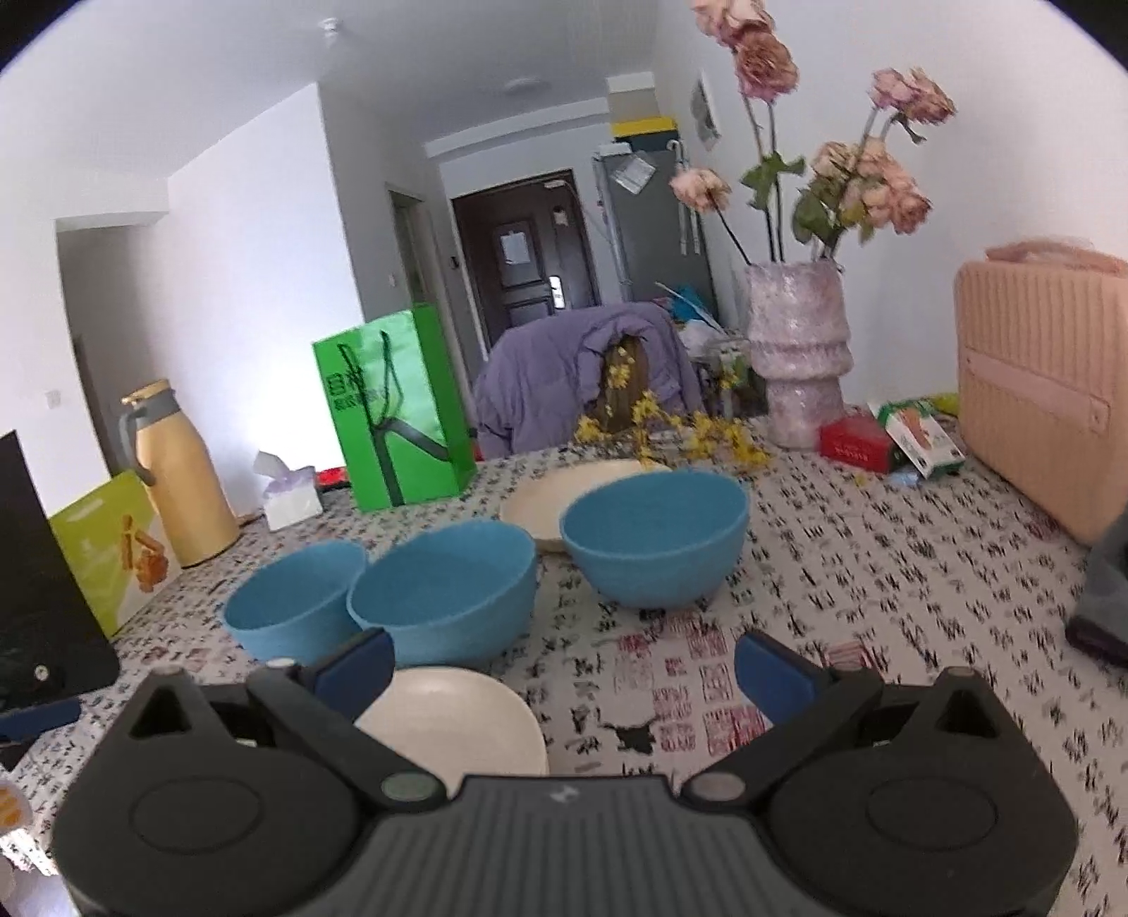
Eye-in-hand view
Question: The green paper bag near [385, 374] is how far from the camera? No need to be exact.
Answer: In this image, the depth of the green paper bag near [385, 374] is roughly 70 cm.

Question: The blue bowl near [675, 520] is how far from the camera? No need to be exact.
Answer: In this image, the depth of the blue bowl near [675, 520] is roughly 47 cm.

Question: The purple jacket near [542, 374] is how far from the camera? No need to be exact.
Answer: In this image, the depth of the purple jacket near [542, 374] is roughly 136 cm.

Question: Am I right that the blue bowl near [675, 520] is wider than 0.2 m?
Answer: nope

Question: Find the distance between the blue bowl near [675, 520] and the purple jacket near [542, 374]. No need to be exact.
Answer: Measured point to point, the blue bowl near [675, 520] and the purple jacket near [542, 374] are 98 cm apart.

